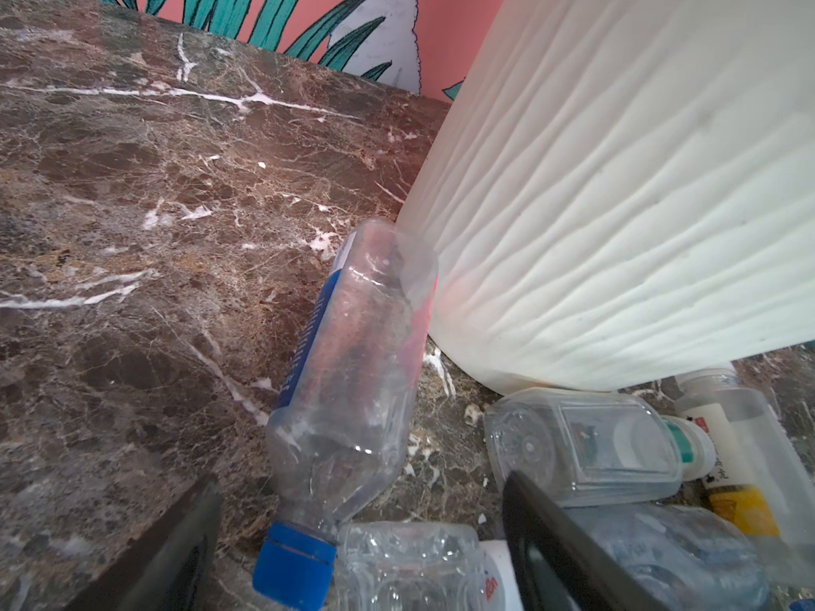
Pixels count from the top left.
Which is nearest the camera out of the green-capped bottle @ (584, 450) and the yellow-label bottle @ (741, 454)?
The green-capped bottle is nearer.

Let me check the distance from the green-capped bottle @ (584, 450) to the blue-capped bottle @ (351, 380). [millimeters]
135 millimeters

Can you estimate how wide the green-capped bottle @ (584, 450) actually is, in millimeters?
Around 62 millimeters across.

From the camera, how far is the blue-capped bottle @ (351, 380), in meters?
About 0.161 meters from the camera.

